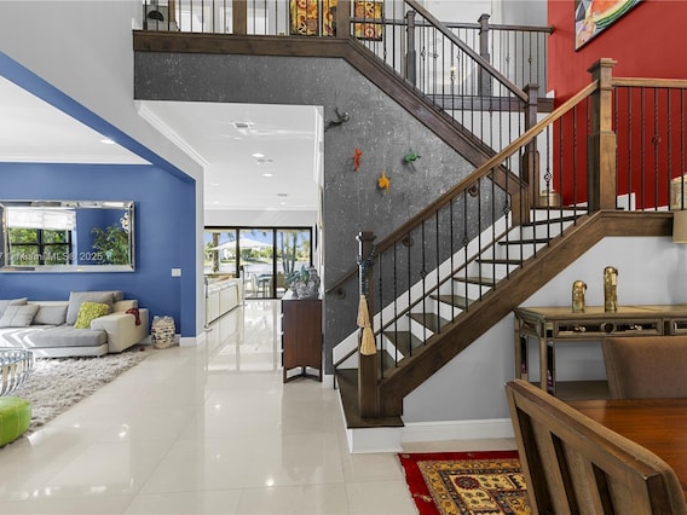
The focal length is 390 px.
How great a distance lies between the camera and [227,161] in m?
6.19

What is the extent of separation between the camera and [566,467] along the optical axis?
0.87 m

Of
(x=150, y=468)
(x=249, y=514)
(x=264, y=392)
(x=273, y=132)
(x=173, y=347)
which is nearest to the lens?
(x=249, y=514)

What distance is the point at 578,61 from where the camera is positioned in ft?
15.8

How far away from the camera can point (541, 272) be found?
9.24 feet

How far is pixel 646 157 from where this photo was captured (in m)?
3.78

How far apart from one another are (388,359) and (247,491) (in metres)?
1.49

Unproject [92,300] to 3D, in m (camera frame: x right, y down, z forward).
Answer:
(-3.60, 0.61, 5.50)

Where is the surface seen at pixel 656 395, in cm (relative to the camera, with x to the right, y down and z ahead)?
(134, 59, 169)

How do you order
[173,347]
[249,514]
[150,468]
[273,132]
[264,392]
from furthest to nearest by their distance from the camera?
[173,347]
[273,132]
[264,392]
[150,468]
[249,514]

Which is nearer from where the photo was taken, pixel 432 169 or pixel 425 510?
pixel 425 510

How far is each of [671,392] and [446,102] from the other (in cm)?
394

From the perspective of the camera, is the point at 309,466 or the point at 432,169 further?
the point at 432,169

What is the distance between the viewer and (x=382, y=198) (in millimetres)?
4041

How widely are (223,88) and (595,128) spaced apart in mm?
3288

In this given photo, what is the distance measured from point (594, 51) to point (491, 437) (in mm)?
4396

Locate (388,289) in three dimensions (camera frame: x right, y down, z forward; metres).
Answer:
(0.48, 0.34, 4.10)

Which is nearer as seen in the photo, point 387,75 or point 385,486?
point 385,486

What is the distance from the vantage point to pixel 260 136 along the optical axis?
15.9ft

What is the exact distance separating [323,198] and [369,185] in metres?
0.49

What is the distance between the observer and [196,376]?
4378 mm

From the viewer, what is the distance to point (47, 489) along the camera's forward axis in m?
2.24

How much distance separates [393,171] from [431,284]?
4.15ft
